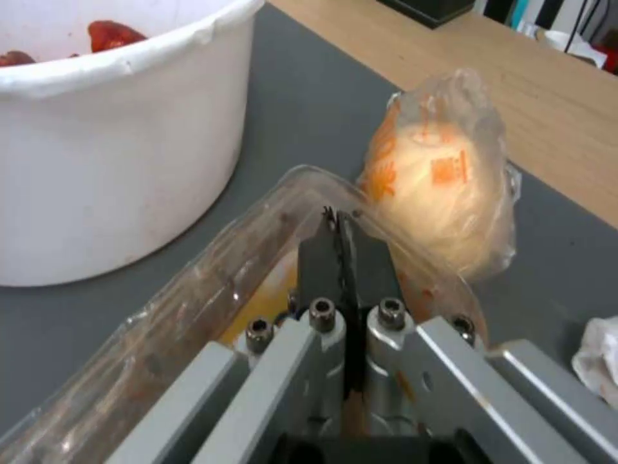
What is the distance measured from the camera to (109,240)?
5.91 inches

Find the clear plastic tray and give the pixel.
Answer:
(192, 310)

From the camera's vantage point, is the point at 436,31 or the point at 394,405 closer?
the point at 394,405

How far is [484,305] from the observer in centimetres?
17.4

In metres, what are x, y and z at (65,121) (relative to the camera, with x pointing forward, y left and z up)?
(0.105, 0.081, 0.027)

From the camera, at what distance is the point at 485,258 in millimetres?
159

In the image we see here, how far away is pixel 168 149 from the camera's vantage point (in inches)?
5.58

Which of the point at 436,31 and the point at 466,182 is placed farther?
the point at 436,31

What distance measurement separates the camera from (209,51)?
128 millimetres

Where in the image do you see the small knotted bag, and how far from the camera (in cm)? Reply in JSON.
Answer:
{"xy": [443, 187], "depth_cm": 15.0}

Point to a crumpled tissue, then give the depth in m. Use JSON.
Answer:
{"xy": [599, 361], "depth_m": 0.146}

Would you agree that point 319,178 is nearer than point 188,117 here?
No

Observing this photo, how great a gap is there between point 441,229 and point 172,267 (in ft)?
0.461

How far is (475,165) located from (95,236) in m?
0.181

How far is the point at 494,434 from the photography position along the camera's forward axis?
5.9cm

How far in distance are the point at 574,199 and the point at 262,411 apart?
0.279m

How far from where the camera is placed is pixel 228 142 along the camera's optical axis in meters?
0.185

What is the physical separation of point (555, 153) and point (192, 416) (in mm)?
328

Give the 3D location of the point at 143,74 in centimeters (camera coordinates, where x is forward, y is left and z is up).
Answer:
(11.0, 5.8, 4.1)

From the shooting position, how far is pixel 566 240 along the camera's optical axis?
0.207m
